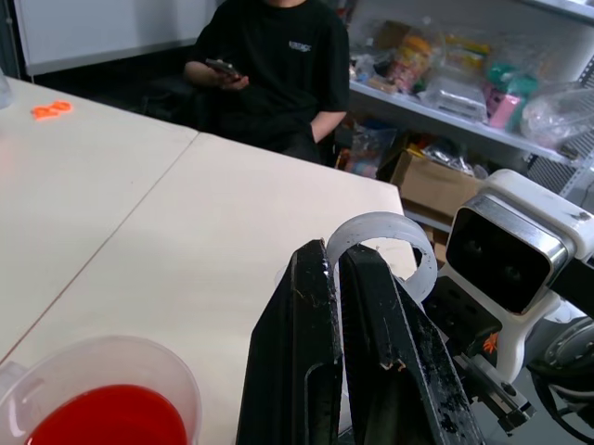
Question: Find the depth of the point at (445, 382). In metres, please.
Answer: Roughly 0.061 metres from the viewpoint.

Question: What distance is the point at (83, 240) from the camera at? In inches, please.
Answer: It's about 15.9 inches away.

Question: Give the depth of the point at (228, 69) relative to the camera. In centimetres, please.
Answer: Its depth is about 96.4 centimetres.

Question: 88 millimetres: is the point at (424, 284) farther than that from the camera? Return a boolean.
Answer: true

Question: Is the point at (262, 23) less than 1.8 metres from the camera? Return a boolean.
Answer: true

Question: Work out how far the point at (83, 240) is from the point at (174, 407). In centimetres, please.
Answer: 26.1 centimetres

